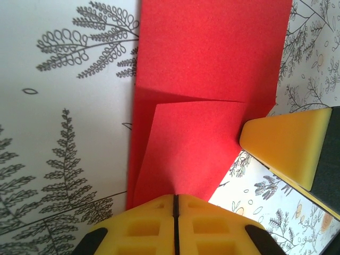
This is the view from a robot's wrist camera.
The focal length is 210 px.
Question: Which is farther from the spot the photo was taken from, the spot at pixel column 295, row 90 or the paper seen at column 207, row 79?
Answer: The spot at pixel column 295, row 90 is further.

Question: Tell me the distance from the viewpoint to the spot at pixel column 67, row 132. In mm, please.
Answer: 63mm or so.

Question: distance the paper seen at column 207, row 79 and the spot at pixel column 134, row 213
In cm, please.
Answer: My estimate is 6.2cm.

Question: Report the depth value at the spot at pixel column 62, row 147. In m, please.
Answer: It's roughly 0.063m from the lens.

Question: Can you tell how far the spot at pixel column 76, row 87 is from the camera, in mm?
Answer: 62mm, roughly.

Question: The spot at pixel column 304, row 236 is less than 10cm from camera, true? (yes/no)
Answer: No.

